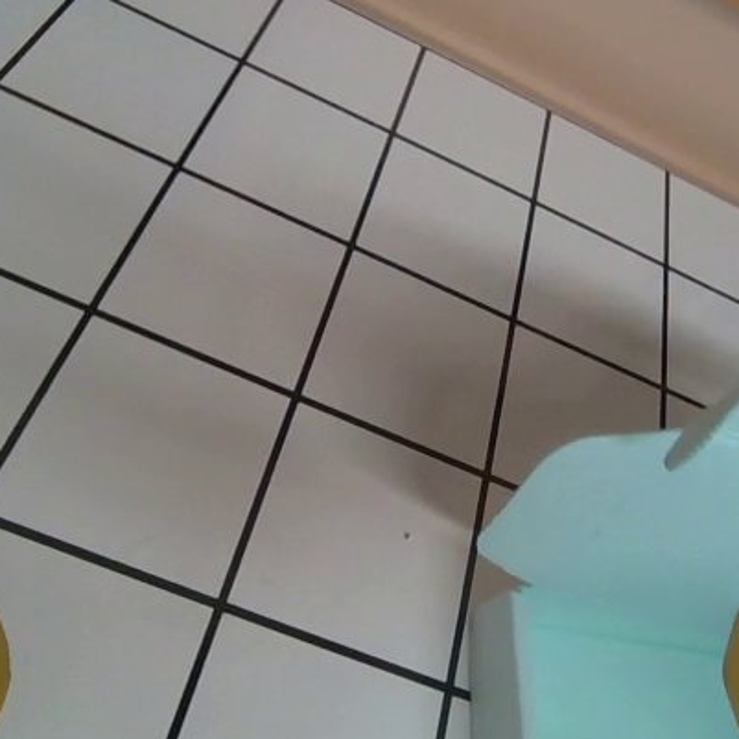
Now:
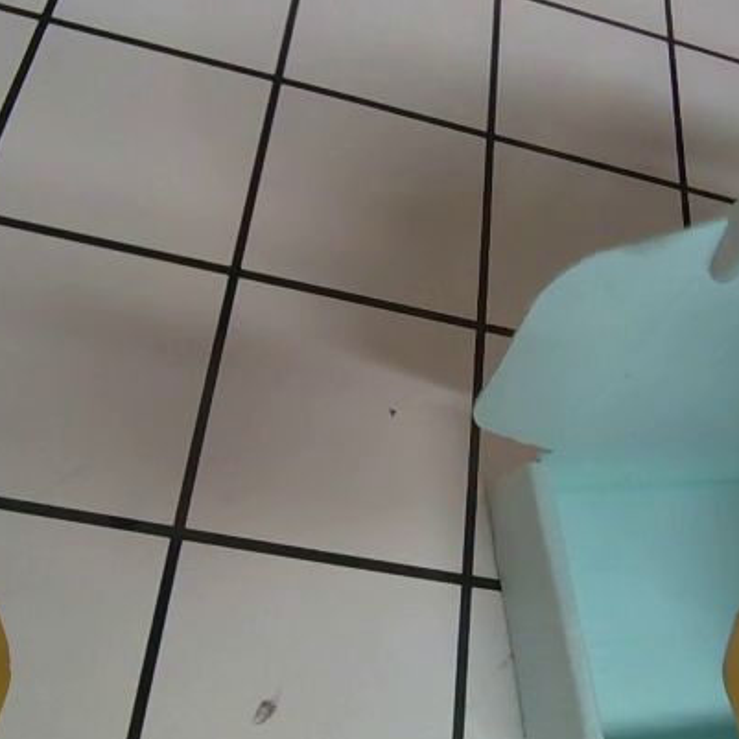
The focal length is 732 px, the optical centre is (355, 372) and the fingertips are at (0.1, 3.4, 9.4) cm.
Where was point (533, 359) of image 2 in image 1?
[528, 509]
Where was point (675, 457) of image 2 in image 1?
[632, 612]
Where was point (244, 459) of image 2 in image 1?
[282, 552]
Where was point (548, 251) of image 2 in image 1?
[548, 424]
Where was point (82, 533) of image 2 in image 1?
[144, 592]
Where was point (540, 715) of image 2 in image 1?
out of view
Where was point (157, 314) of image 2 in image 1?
[230, 420]
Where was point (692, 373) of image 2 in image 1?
[654, 544]
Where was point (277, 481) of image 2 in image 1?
[306, 576]
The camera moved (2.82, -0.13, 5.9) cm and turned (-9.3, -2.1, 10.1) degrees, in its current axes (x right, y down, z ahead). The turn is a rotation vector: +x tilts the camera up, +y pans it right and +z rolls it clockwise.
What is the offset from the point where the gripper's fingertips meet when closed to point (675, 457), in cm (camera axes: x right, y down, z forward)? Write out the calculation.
Match in image 1: (632, 612)
Lens distortion: small, but the point shifts too little to triangulate reliably
Estimated depth: about 25.5 cm
Right of the camera = (x - centre x) * depth / focal length = (675 - 355) * 25.5 / 732 = 11.1 cm
Down from the camera = (y - centre y) * depth / focal length = (457 - 372) * 25.5 / 732 = 3.0 cm
Offset = (right, down, depth) - fingertips = (11.1, 3.0, 25.5) - (0.1, 3.4, 9.4) = (11.0, -0.4, 16.1) cm
Is that point where the fingertips would close? no
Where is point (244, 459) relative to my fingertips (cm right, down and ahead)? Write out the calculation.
Match in image 1: (282, 552)
Lens distortion: small
Without the rotation = (282, 552) rotated by (9.3, 2.1, -10.1) degrees = (332, 437)
Parallax in x = 332 - 244 = 88 px
Pixels from centre = 332 - 355 = -23 px
Depth = (focal length * move right - pixels from centre * move ahead) / parallax = (732 * 2.82 - (-23) * 5.9) / 88 = (2064.24 - (-135.7)) / 88 = 2199.94 / 88 = 25.0 cm
Right of the camera = (x - centre x) * depth / focal length = (244 - 355) * 25.0 / 732 = -3.8 cm
Down from the camera = (y - centre y) * depth / focal length = (459 - 372) * 25.0 / 732 = 3.0 cm
Offset = (right, down, depth) - fingertips = (-3.8, 3.0, 25.0) - (0.1, 3.4, 9.4) = (-3.9, -0.4, 15.6) cm
Is that point where the fingertips would close? no
